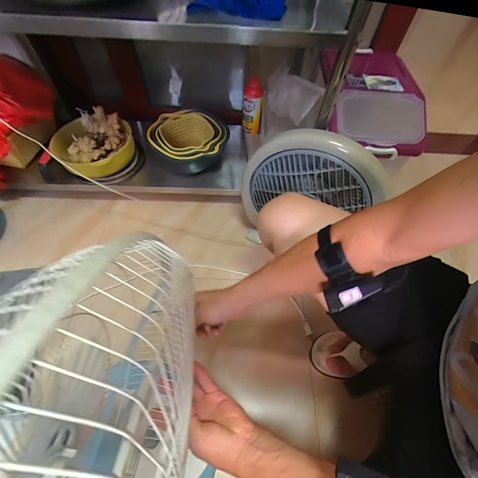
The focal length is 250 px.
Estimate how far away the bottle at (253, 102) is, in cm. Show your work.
Endpoints: (254, 76), (250, 133)
Actual size ≈ 19.9 cm
Apparent size = √((254 - 250)² + (133 - 76)²) = 57 px
Distance from the camera = focal length · actual size / apparent size = 250 · 19.9 / 57 = 87.3 cm
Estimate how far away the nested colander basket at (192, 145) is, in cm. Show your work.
Endpoints: (146, 137), (229, 137)
Actual size ≈ 27.2 cm
Apparent size = 229 - 146 = 83 px
Distance from the camera = focal length · actual size / apparent size = 250 · 27.2 / 83 = 81.9 cm
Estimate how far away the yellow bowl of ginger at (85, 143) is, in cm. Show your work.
Endpoints: (70, 122), (122, 169)
Actual size ≈ 22.2 cm
Apparent size = √((122 - 70)² + (169 - 122)²) = 70 px
Distance from the camera = focal length · actual size / apparent size = 250 · 22.2 / 70 = 79.3 cm
